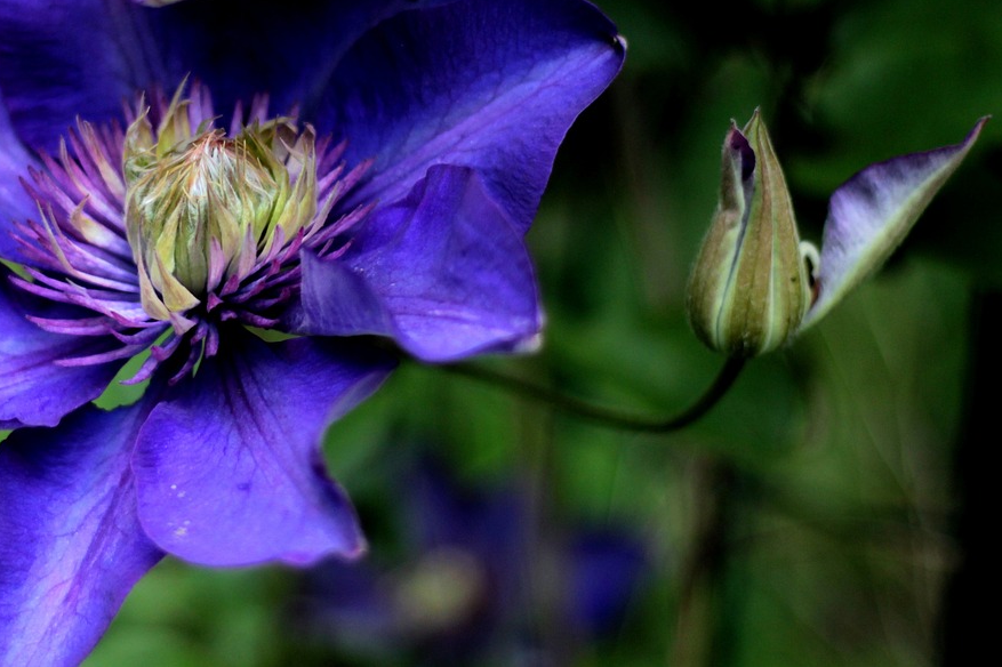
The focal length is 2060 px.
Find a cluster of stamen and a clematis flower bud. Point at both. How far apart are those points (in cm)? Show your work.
Cluster of stamen: at (179, 227), depth: about 31.6 cm
Clematis flower bud: at (792, 270), depth: about 29.6 cm
Difference in the image plane: about 8.9 cm
Depth difference = 31.6 - 29.6 = 2.0 cm
Total distance = sqrt(difference in the image plane^2 + depth difference^2) = sqrt(8.9^2 + 2.0^2) = 9.1 cm
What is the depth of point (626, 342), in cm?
41.5
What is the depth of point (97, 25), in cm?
32.4
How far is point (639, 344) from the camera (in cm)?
41.3
